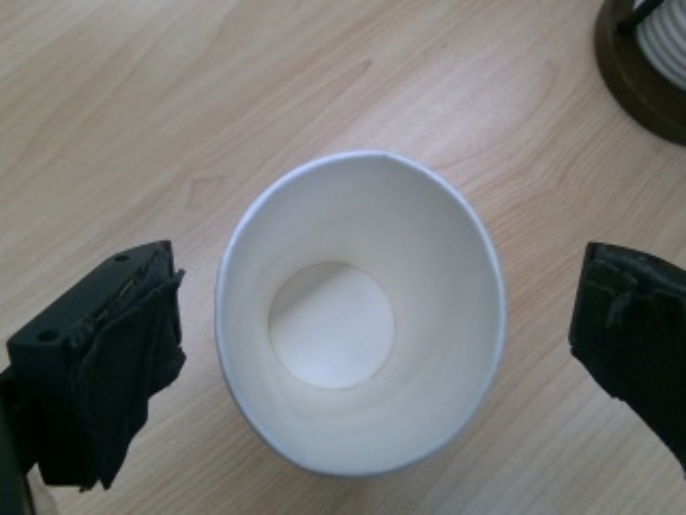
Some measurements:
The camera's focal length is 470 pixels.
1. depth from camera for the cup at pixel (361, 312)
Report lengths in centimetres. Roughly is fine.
20cm
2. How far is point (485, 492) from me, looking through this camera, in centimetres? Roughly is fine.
19cm
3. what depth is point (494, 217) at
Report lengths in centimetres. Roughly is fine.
22cm
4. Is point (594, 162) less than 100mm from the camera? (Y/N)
N
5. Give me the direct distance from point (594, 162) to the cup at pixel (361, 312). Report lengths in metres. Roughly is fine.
0.14m
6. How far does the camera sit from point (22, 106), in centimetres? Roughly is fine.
21cm
